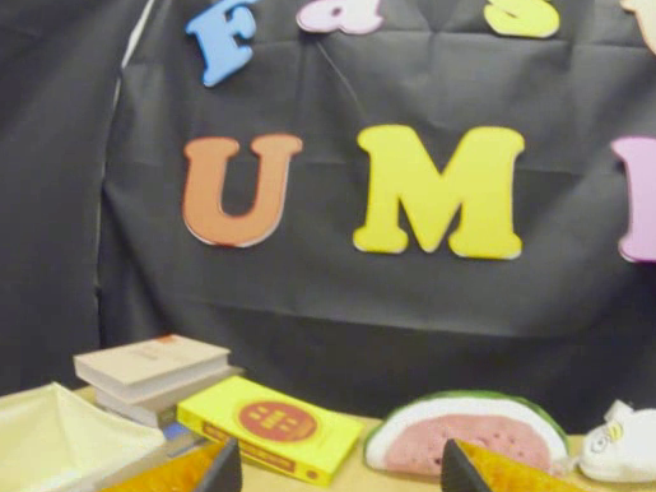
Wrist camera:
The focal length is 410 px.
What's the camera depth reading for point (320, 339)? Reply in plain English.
0.884 meters or so.

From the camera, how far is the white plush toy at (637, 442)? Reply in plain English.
About 0.373 meters.

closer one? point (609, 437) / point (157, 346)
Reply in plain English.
Point (609, 437) is closest.

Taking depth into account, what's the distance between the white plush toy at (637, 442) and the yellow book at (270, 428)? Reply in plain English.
0.532 meters or so.

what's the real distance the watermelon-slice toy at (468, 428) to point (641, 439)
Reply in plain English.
Roughly 0.262 meters.

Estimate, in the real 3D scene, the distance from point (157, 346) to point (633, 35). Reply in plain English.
Just about 1.395 meters.

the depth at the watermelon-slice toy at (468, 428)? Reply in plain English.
Looks like 0.480 meters.

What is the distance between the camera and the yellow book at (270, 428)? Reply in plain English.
Estimated at 0.538 meters.

